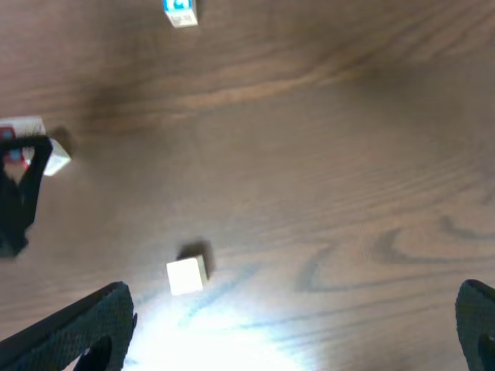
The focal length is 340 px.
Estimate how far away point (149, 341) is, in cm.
35.4
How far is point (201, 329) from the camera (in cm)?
35.7
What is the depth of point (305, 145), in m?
0.377
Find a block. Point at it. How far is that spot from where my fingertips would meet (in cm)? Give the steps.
Where the fingertips would meet: pixel (289, 306), depth ≈ 9.5 cm
Block: pixel (186, 271), depth ≈ 33.2 cm
Ahead = object depth − fingertip depth = 33.2 − 9.5 = 23.7 cm
Right of the fingertips ≈ -10.3 cm
Down from the fingertips ≈ 5.2 cm
Straight-line distance = √(ahead² + right² + down²) = √(23.7² + (-10.3)² + 5.2²) = 26.4 cm
